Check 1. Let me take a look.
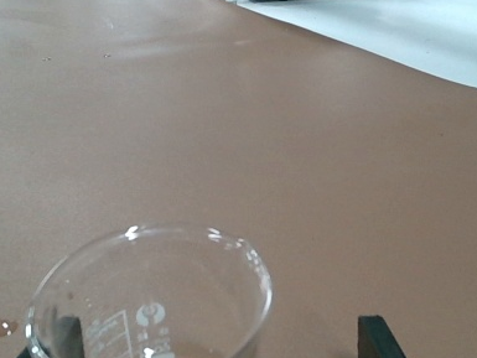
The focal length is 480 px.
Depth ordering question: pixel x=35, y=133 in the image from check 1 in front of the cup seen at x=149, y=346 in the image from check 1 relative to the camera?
no
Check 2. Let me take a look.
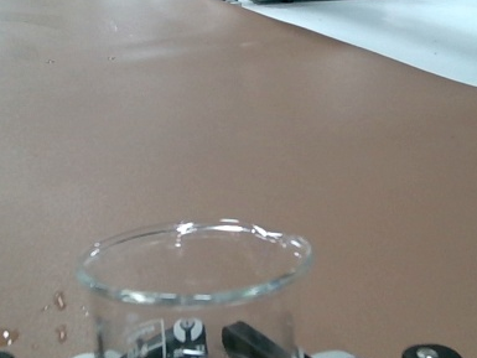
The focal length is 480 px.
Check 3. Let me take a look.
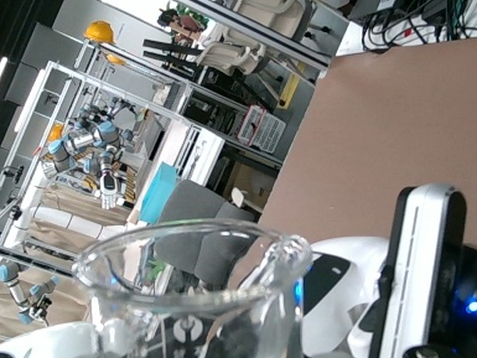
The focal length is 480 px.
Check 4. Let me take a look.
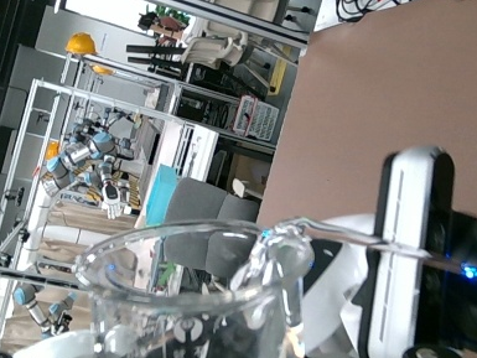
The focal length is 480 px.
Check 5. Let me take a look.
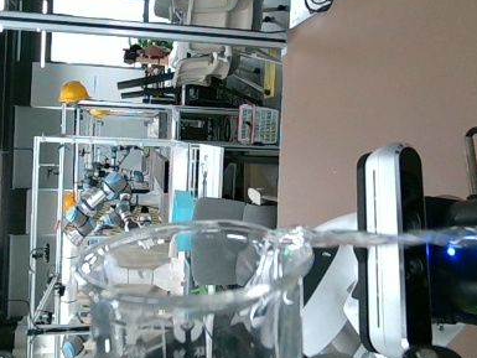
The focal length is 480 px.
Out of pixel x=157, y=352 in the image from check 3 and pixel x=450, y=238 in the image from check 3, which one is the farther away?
pixel x=450, y=238 in the image from check 3
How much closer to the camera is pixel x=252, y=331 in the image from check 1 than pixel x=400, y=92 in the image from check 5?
0.636 metres
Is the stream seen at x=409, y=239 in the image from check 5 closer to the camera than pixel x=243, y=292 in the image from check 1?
no
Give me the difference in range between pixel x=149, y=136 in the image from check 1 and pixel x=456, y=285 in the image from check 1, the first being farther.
0.119 metres
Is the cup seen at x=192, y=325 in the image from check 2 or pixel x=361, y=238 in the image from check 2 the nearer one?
the cup seen at x=192, y=325 in the image from check 2
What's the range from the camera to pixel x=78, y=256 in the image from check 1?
0.199 metres
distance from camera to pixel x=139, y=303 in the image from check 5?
0.104 metres
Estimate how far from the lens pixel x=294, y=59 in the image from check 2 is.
0.458 metres
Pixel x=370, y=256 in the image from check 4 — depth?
0.242 metres
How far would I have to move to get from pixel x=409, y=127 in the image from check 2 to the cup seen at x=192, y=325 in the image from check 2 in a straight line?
0.233 metres
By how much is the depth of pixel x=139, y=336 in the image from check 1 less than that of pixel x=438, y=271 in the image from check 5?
0.090 metres
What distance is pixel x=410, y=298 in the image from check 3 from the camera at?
0.264 metres
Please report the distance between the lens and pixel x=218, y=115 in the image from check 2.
0.338 metres
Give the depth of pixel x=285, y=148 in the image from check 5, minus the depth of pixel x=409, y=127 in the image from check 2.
1.068 metres
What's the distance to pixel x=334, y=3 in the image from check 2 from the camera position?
0.788 metres
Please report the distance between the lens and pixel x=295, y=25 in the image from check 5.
1.311 metres
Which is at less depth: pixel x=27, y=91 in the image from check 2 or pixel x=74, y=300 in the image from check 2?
pixel x=74, y=300 in the image from check 2
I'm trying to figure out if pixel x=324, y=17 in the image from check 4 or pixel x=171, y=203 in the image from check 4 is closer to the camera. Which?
pixel x=324, y=17 in the image from check 4
